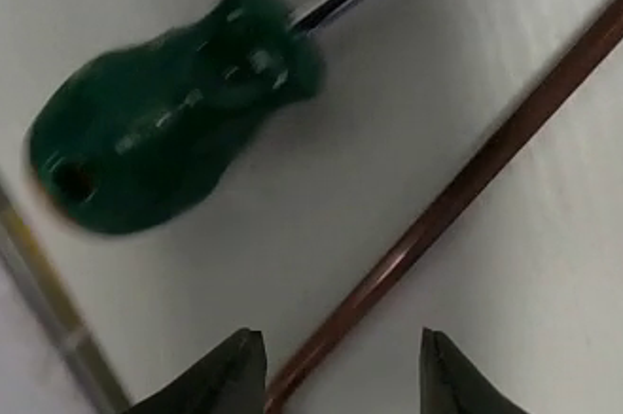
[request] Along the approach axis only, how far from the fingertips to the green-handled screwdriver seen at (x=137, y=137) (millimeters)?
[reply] Looking down the gripper's axis, the fingertips are behind the green-handled screwdriver seen at (x=137, y=137) by 20 millimeters.
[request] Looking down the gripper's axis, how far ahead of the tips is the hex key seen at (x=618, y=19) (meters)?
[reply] Depth-wise, along the approach, the hex key seen at (x=618, y=19) lies in front of the fingers by 0.037 meters.
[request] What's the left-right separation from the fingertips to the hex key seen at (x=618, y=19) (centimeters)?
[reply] The side-to-side move that centers the gripper on the hex key seen at (x=618, y=19) is 5.1 centimeters to the right.
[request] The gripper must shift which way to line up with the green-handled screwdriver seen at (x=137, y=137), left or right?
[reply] From the hand's current position, the green-handled screwdriver seen at (x=137, y=137) is to the left.
